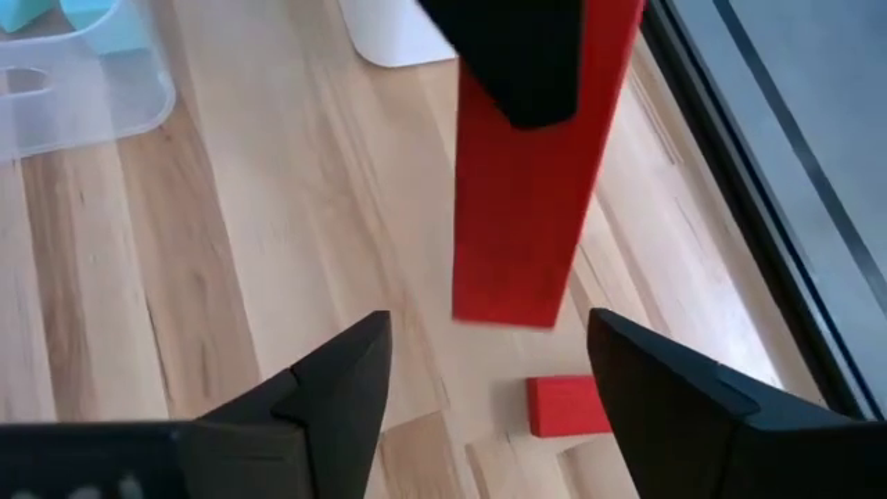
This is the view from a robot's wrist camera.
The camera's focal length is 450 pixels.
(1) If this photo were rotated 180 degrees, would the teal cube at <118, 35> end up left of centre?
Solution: No
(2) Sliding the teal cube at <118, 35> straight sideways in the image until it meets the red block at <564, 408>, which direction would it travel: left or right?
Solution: Right
